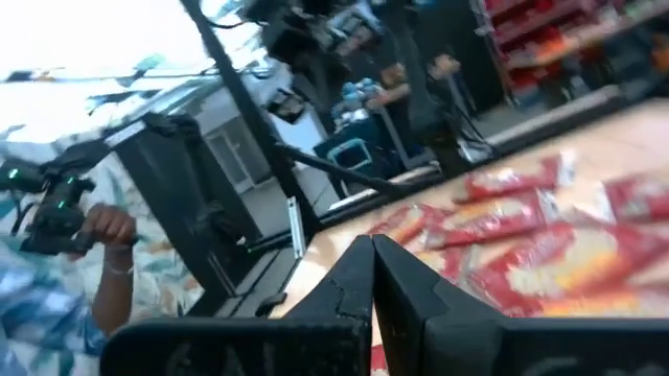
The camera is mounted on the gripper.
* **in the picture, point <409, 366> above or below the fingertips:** Below
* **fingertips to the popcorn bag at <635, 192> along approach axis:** 26 cm
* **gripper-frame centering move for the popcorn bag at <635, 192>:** Right by 33 cm, down by 8 cm
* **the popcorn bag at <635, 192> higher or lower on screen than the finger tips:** Higher
